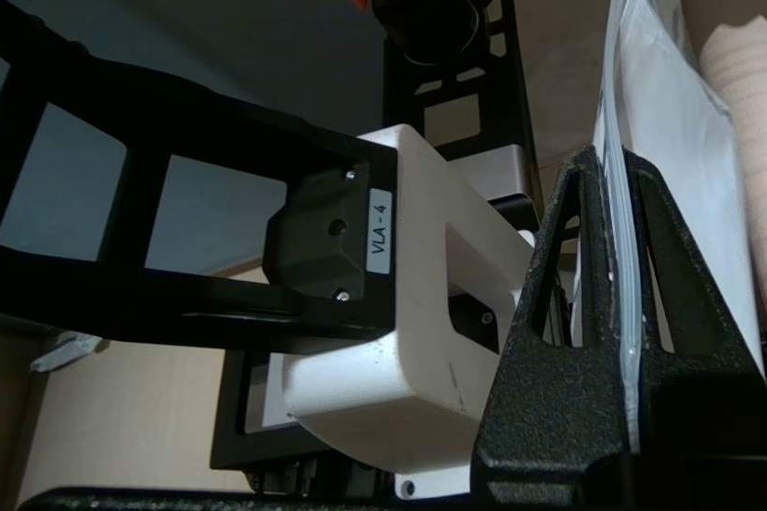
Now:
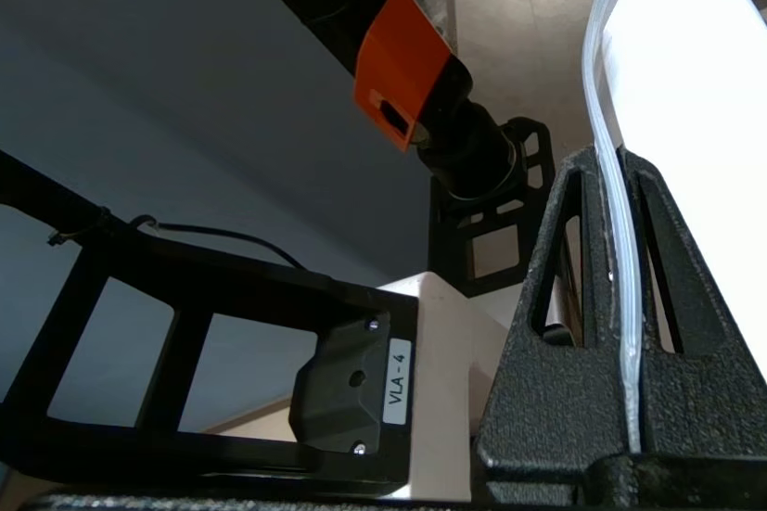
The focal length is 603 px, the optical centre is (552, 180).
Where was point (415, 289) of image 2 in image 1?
[394, 141]
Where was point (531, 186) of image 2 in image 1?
[494, 54]
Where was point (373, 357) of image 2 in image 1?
[352, 206]
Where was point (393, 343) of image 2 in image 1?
[373, 193]
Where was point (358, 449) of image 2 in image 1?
[341, 296]
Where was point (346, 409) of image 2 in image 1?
[326, 257]
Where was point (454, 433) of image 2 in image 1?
[435, 287]
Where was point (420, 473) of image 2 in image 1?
[405, 323]
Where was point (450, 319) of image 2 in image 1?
[428, 176]
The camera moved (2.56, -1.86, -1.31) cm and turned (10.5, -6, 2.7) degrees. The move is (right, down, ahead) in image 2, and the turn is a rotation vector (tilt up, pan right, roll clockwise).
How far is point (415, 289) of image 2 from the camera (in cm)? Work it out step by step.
Match in image 1: (394, 141)
Lens distortion: small
Corrected for the turn = (394, 141) rotated by (-10.5, 6, -2.7) degrees = (460, 258)
Parallax in x = 460 - 415 = 45 px
Pixels from centre = 460 - 552 = -92 px
Depth = (focal length · move right - pixels from centre · move ahead) / parallax = (603 · 2.56 - (-92) · (-1.31)) / 45 = (1543.68 - 120.52) / 45 = 1423.16 / 45 = 31.6 cm
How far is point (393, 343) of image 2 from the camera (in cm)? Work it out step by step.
Match in image 1: (373, 193)
Lens distortion: small
Corrected for the turn = (373, 193) rotated by (-10.5, 6, -2.7) degrees = (440, 311)
Parallax in x = 440 - 393 = 47 px
Pixels from centre = 440 - 552 = -112 px
Depth = (focal length · move right - pixels from centre · move ahead) / parallax = (603 · 2.56 - (-112) · (-1.31)) / 47 = (1543.68 - 146.72) / 47 = 1396.96 / 47 = 29.7 cm
